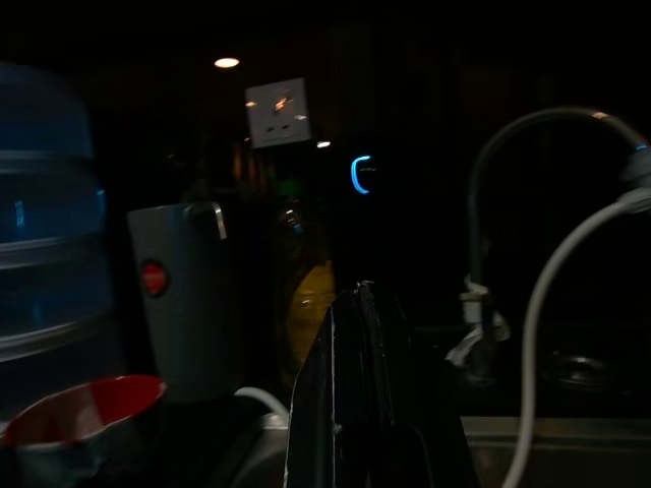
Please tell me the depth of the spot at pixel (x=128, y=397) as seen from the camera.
Around 42.0 centimetres.
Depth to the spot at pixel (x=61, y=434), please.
Somewhere near 38.8 centimetres.
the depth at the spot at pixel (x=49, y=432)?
Approximately 37.7 centimetres.
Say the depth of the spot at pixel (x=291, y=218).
I'd estimate 49.8 centimetres.
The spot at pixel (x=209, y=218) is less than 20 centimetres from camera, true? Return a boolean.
false
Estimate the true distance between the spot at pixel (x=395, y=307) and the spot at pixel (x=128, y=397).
Best guess: 42.5 centimetres.
